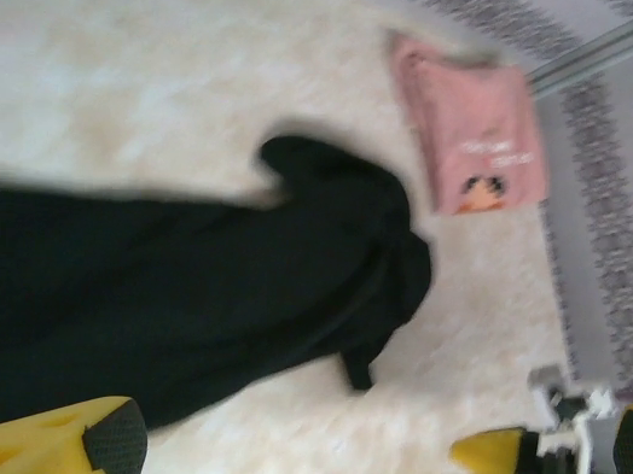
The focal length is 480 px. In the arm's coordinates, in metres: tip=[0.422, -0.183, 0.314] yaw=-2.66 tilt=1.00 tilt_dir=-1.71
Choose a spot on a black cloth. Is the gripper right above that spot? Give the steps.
Black cloth: pixel (163, 304)
Spot straight below the gripper: (69, 404)
Gap right in the picture ~ 0.045 m
Gap up in the picture ~ 0.069 m
Picture right, in the arm's axes = (cos(yaw), sin(yaw)) = (cos(-2.66), sin(-2.66)) = (-0.886, -0.463)
Picture up, in the arm's axes = (-sin(yaw), cos(yaw)) = (0.463, -0.886)
Move = gap right * picture right + gap up * picture up = 0.045 * (-0.886, -0.463) + 0.069 * (0.463, -0.886) = (-0.008, -0.082) m
Goal = tip + move = (0.422, -0.183) + (-0.008, -0.082) = (0.414, -0.265) m
Distance to move = sqrt((-0.008)**2 + (-0.082)**2) = 0.082 m
Lined up (within 0.02 m)? 0.082 >= 0.02, so no
